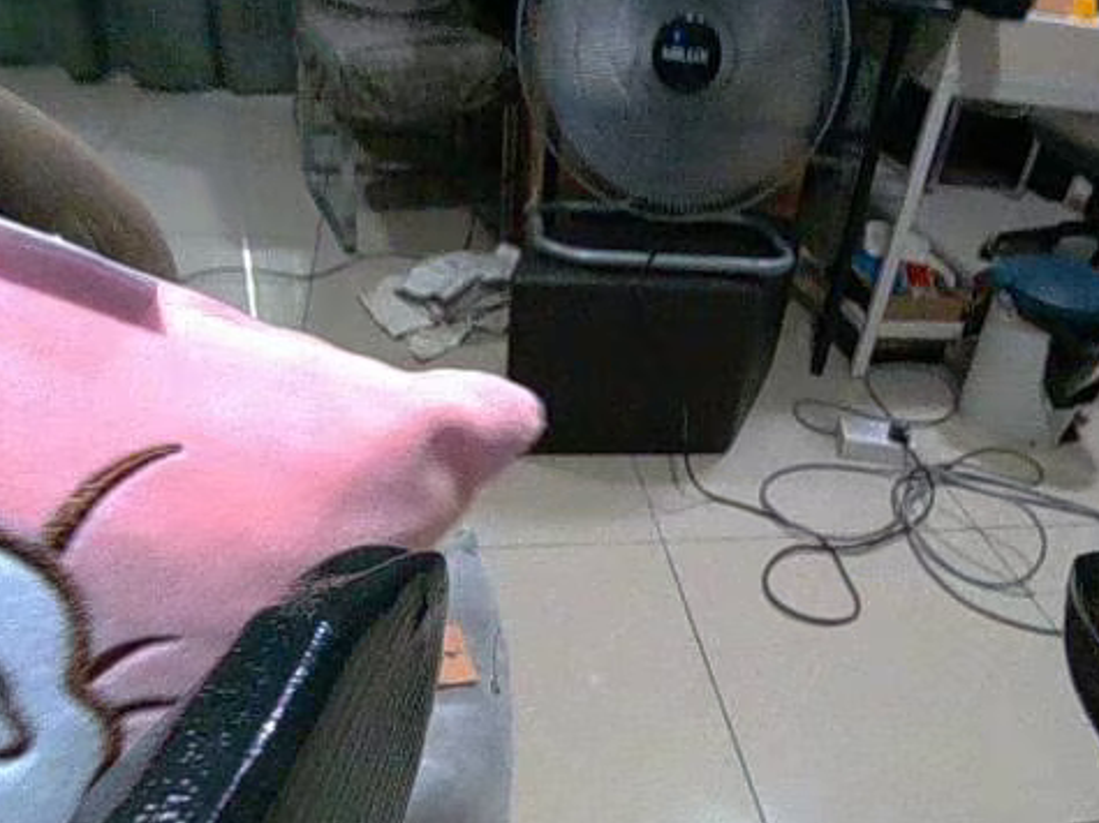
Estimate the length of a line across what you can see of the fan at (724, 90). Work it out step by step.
Actual size ~ 44.4 cm
Edges: (526, 90), (841, 90)
Apparent size = 841 - 526 = 315 px
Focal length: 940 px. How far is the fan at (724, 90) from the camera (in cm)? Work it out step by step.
Depth = focal length * actual size / apparent size = 940 * 44.4 / 315 = 132.5 cm
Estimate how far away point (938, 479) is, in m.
1.614
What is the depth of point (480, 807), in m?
0.677
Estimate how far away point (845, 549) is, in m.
1.428
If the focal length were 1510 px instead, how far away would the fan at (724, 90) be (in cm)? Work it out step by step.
Depth = focal length * actual size / apparent size = 1510 * 44.4 / 315 = 212.8 cm
